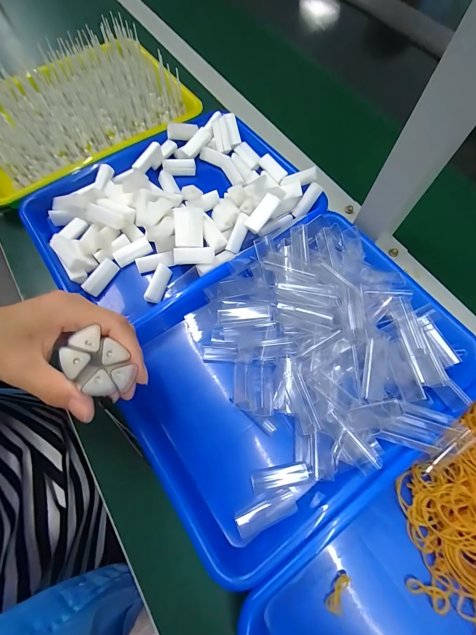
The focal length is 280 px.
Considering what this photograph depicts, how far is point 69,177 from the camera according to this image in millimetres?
367

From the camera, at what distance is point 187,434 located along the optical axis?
0.295 meters

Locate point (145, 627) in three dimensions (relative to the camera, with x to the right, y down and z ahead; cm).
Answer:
(-21.7, 72.9, 66.4)

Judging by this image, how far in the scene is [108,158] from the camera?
376 mm

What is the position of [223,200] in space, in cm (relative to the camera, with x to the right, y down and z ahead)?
(-1.9, -15.2, 36.7)

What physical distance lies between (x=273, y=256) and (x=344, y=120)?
4.913ft

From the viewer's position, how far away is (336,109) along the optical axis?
1332 mm

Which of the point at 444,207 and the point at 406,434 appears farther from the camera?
the point at 444,207

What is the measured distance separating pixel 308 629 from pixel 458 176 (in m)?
1.844

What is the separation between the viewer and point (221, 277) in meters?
0.318

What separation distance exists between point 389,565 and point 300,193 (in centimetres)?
39.4

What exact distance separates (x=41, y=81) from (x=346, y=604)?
0.701 m

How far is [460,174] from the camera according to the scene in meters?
1.399

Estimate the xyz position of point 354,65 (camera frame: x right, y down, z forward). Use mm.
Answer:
(461, -1000, 1122)

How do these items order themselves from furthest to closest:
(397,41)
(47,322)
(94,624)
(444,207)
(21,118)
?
(444,207) > (397,41) > (21,118) > (94,624) > (47,322)

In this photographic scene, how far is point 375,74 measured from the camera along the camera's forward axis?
3.805ft

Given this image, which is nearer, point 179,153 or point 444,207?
point 179,153

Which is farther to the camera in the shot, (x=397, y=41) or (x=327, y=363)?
(x=397, y=41)

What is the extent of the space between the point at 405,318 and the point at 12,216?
1.684 ft

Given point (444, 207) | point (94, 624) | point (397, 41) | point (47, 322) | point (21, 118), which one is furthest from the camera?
point (444, 207)

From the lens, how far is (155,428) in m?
0.290

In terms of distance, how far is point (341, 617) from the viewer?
23.0 centimetres

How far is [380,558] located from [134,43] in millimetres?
730
